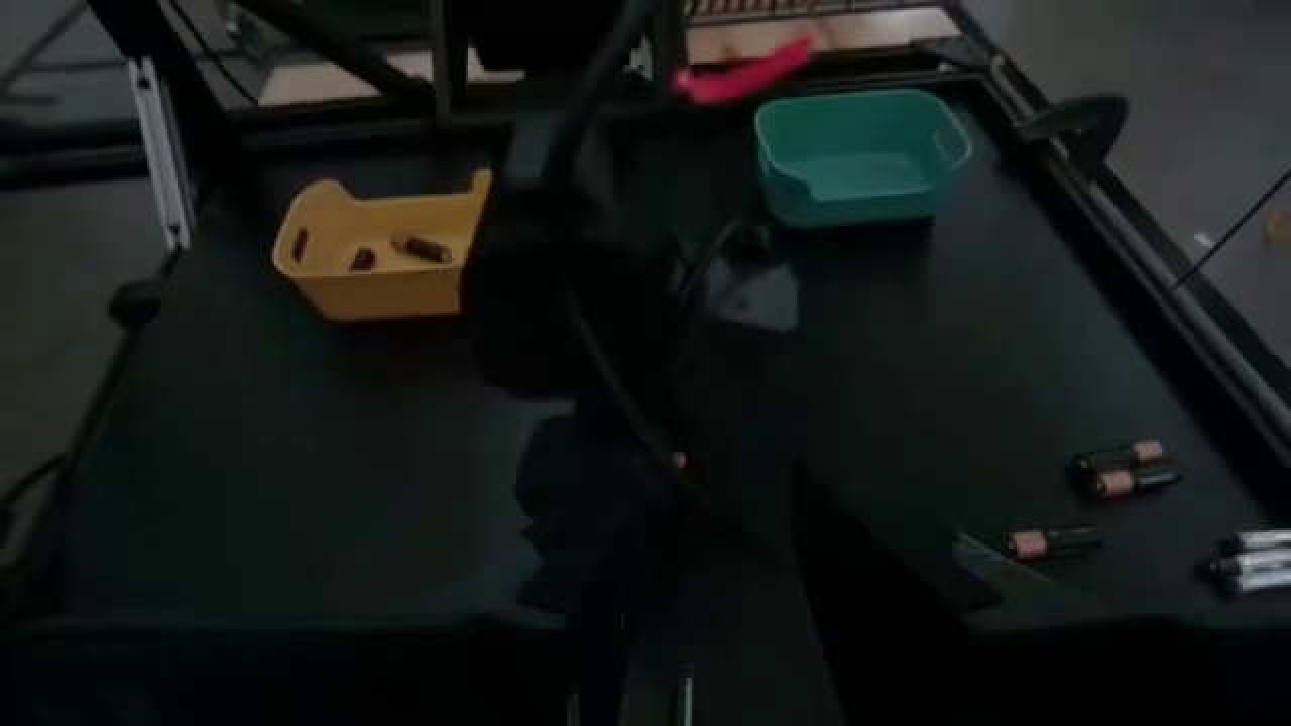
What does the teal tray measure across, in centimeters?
16 cm
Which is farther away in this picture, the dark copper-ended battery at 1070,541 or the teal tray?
The teal tray
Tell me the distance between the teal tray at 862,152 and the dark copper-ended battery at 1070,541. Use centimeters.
36 cm
